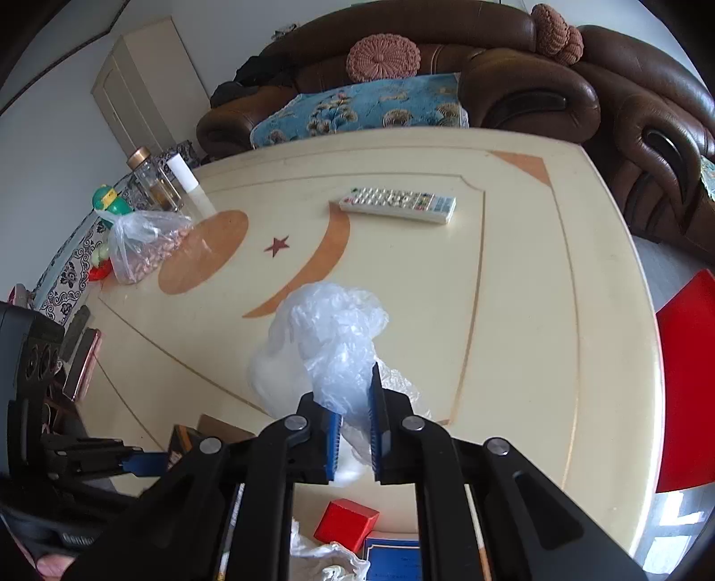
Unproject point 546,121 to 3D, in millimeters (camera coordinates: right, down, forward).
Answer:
(605, -566, 559)

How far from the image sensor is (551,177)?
0.980ft

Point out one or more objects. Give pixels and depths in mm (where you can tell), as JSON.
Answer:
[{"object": "brown sofa", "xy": [536, 90]}, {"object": "crumpled clear plastic bag", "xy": [325, 344]}, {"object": "red stool", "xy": [684, 380]}, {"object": "blue box", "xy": [394, 559]}, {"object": "green toy", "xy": [107, 200]}, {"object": "white remote", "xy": [398, 205], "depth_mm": 302}]

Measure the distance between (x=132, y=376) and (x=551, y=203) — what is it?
620mm

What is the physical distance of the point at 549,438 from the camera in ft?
0.472

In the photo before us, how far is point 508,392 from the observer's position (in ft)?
0.575

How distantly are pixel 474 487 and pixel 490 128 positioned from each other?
100.0 centimetres

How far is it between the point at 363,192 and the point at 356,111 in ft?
2.463

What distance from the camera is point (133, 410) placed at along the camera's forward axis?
25.4 centimetres

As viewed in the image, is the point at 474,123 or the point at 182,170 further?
the point at 474,123

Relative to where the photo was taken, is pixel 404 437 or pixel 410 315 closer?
pixel 404 437

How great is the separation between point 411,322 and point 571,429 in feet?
0.543

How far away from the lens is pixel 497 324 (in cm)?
20.9

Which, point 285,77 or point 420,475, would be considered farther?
point 285,77

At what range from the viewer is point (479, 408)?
176 mm

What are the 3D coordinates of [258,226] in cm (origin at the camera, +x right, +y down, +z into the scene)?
(-14.5, -11.4, 39.2)

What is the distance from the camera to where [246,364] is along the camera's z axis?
0.252 m

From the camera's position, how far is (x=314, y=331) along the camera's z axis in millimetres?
94
